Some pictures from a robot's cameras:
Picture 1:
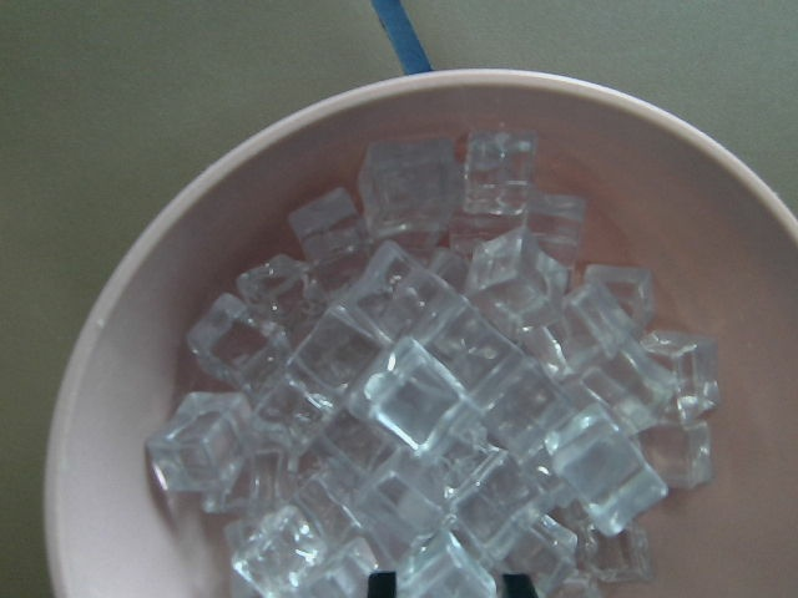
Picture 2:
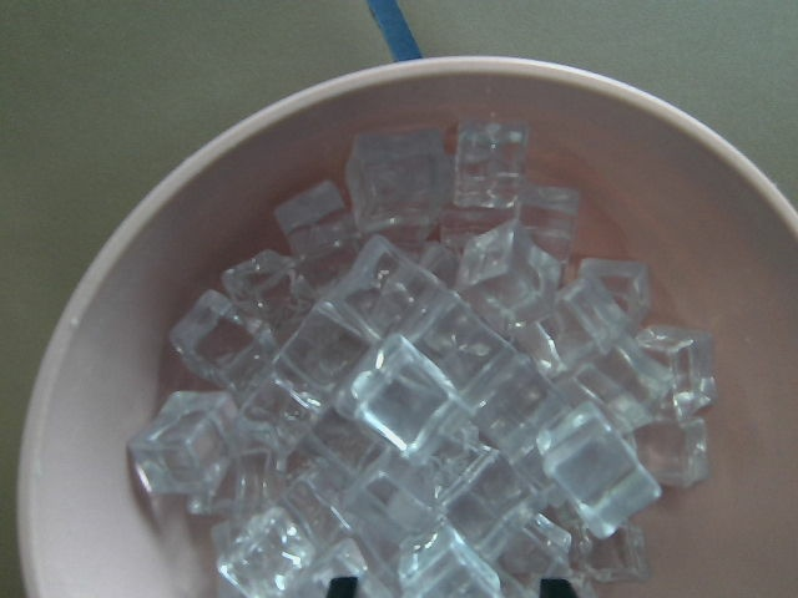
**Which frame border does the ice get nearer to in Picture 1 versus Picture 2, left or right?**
right

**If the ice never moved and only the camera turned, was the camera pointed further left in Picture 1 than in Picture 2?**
yes

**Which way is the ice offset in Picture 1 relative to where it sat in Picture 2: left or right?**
right

